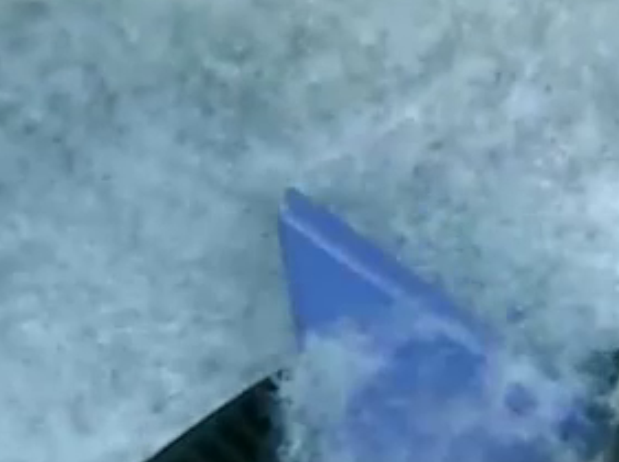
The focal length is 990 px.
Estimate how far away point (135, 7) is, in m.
0.10
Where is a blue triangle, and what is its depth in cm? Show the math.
Position in the image: (450, 423)
Endpoints: (326, 434), (580, 395)
Size in the image = √((580 − 326)² + (434 − 395)²) = 257 px
Actual size ≈ 3.0 cm
Distance = focal length × actual size ÷ size in the image = 990 × 3.0 ÷ 257 = 11.6 cm
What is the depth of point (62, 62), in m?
0.11
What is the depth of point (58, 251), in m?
0.12
